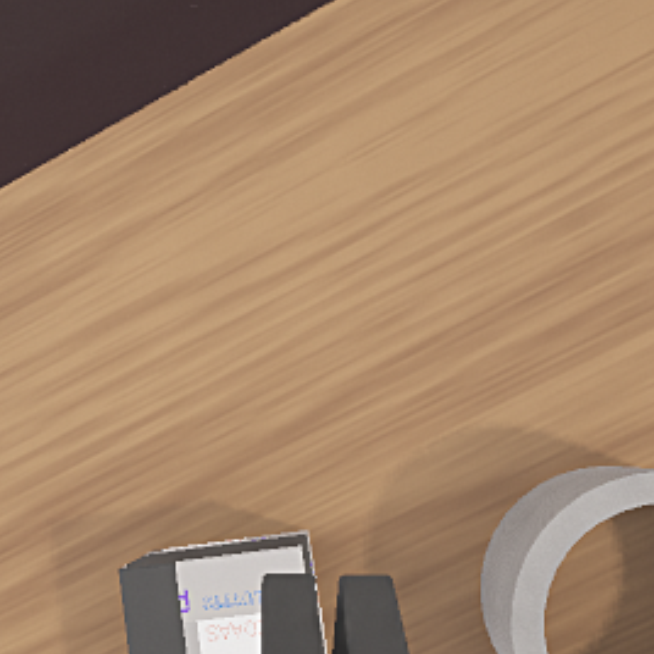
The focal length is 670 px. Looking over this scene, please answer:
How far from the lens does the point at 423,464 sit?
259 millimetres

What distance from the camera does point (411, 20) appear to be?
291 mm

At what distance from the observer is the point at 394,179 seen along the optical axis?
0.279 metres

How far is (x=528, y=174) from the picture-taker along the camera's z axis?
0.912ft

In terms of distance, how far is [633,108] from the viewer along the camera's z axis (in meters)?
0.281

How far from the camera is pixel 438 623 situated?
24.8 cm

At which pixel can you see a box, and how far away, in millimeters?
[203, 628], 209 millimeters
